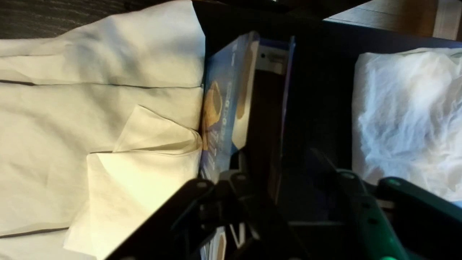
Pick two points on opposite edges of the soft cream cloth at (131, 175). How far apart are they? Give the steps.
Physical size ≈ 16.3 cm
Endpoints: (66, 241), (181, 126)
Size in pixels = √((181 - 66)² + (241 - 126)²) = 163 px
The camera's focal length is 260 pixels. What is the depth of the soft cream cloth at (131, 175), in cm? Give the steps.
Depth = focal length · physical size / size in pixels = 260 · 16.3 / 163 = 26.0 cm
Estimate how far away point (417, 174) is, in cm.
41.1
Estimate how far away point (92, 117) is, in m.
0.26
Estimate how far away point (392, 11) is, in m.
1.26
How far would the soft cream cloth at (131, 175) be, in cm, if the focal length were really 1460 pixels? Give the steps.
Depth = focal length · physical size / size in pixels = 1460 · 16.3 / 163 = 146.0 cm
